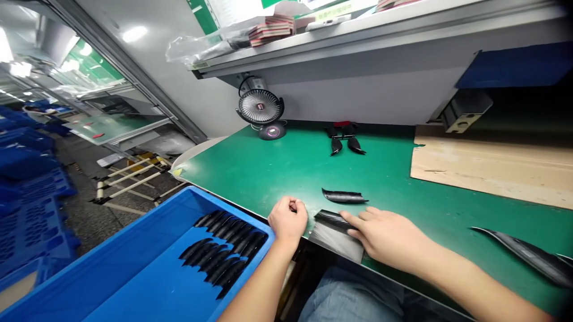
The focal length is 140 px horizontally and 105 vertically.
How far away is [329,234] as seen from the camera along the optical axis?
29.4 cm

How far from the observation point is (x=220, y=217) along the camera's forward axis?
578 mm

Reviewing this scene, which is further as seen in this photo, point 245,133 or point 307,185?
point 245,133

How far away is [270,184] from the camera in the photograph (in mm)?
444

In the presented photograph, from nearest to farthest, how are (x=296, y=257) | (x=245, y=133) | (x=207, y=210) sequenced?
1. (x=296, y=257)
2. (x=207, y=210)
3. (x=245, y=133)

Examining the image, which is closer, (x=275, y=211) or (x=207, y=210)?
(x=275, y=211)

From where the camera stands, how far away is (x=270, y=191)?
421 mm

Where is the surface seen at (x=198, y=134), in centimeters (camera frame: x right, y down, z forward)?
(-112.0, -41.3, 169.8)

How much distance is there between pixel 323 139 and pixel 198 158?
0.600 meters

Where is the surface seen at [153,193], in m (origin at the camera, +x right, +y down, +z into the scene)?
(-1.843, 0.572, 1.884)

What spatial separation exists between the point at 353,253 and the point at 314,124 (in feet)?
2.165

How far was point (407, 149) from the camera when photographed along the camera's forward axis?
465 mm

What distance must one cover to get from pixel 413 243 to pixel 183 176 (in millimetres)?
722

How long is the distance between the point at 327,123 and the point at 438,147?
0.430m

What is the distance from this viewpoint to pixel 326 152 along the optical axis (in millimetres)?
524

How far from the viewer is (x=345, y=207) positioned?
33.9 cm

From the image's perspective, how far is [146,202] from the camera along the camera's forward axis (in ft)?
6.046

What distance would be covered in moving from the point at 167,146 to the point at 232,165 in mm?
2076

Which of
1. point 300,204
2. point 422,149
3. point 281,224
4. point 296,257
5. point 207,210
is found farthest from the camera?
point 207,210

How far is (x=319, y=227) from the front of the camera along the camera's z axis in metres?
0.306

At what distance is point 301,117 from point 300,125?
0.074 m

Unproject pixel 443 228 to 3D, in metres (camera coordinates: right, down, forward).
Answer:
(0.298, 0.177, 0.280)
